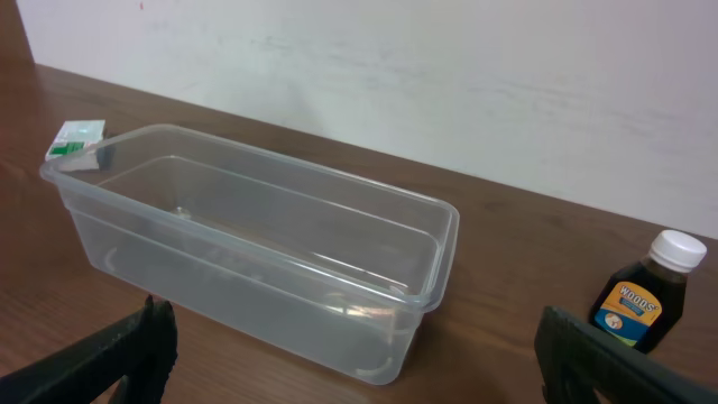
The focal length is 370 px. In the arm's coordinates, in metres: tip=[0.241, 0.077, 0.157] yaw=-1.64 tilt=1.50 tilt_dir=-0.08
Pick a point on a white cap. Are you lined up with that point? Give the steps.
White cap: pixel (679, 251)
Where the gripper would land if lowered straight down: below the picture
Offset right in the picture ≈ 0.245 m
Offset up in the picture ≈ 0.150 m
Picture right, in the arm's axes = (cos(yaw), sin(yaw)) = (cos(-1.64), sin(-1.64)) = (-0.069, -0.998)
Picture up, in the arm's axes = (-sin(yaw), cos(yaw)) = (0.998, -0.069)
Move = offset right × picture right + offset up × picture up = 0.245 × (-0.069, -0.998) + 0.150 × (0.998, -0.069) = (0.133, -0.255) m
Target = tip + move = (0.241, 0.077) + (0.133, -0.255) = (0.374, -0.178) m
Distance to move = √(0.133² + (-0.255)²) = 0.288 m
Lined up (within 0.02 m)? 0.288 ≥ 0.02, so no
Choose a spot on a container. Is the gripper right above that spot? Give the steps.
Container: pixel (171, 201)
Where the gripper would land if lowered straight down: below the picture
Offset right in the picture ≈ -0.193 m
Offset up in the picture ≈ 0.279 m
Picture right, in the arm's axes = (cos(yaw), sin(yaw)) = (cos(-1.64), sin(-1.64)) = (-0.069, -0.998)
Picture up, in the arm's axes = (-sin(yaw), cos(yaw)) = (0.998, -0.069)
Move = offset right × picture right + offset up × picture up = -0.193 × (-0.069, -0.998) + 0.279 × (0.998, -0.069) = (0.292, 0.173) m
Target = tip + move = (0.241, 0.077) + (0.292, 0.173) = (0.533, 0.250) m
Distance to move = √(0.292² + 0.173²) = 0.339 m
Lined up (within 0.02 m)? 0.339 ≥ 0.02, so no
